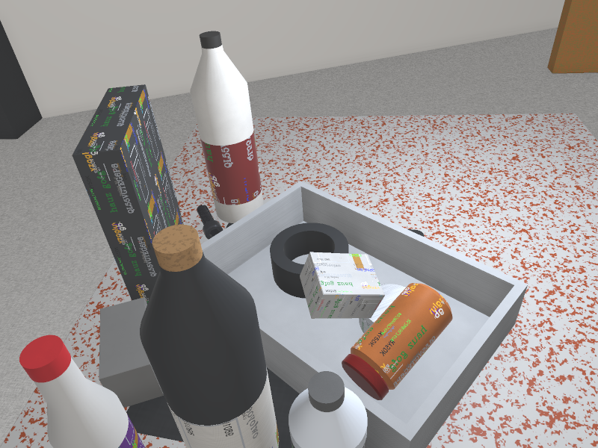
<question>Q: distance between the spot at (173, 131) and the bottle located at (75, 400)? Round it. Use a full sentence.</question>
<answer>The actual distance between the spot at (173, 131) and the bottle located at (75, 400) is close to 247 centimetres.</answer>
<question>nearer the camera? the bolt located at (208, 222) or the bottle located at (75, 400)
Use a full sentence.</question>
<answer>Between the bolt located at (208, 222) and the bottle located at (75, 400), the one more in the foreground is the bottle.</answer>
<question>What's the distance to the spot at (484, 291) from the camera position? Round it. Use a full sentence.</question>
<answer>The spot at (484, 291) is at a depth of 61 centimetres.</answer>
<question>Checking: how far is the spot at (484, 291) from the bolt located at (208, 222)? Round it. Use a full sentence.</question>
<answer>The distance of the spot at (484, 291) from the bolt located at (208, 222) is about 44 centimetres.</answer>
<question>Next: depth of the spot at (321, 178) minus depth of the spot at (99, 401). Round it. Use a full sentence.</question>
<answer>Seen from the camera, the spot at (321, 178) lies further off than the spot at (99, 401) by about 55 centimetres.</answer>
